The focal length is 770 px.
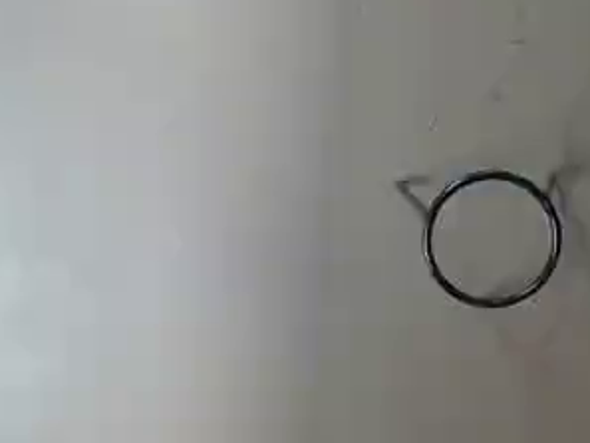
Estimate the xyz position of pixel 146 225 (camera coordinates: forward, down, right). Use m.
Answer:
(0.607, 0.004, -0.112)

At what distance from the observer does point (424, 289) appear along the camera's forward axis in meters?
0.575

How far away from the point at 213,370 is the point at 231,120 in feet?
0.638

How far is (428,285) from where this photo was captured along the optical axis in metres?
0.575

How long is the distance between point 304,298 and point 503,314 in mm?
152

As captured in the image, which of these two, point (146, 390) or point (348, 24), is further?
point (146, 390)

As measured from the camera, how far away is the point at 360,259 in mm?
581

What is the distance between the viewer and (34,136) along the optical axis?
61.5cm

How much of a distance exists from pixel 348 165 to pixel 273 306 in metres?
0.123

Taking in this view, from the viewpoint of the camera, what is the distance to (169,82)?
0.592 m

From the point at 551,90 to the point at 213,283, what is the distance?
0.955 feet

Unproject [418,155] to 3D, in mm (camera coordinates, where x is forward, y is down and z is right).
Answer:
(566, -48, 92)

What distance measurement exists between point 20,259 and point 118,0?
0.697 feet

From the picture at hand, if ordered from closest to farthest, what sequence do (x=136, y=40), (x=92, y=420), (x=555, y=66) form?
1. (x=555, y=66)
2. (x=136, y=40)
3. (x=92, y=420)

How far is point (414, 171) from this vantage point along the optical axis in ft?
1.863

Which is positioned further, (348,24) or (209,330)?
(209,330)

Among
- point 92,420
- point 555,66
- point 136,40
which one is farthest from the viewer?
point 92,420

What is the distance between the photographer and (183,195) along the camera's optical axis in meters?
0.600

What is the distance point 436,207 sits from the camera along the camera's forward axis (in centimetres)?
56.6

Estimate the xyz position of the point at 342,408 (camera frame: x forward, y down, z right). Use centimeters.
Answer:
(59.5, 14.6, 3.8)

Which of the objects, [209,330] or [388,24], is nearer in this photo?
[388,24]

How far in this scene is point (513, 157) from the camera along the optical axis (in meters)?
0.554

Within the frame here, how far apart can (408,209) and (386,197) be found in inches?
0.73
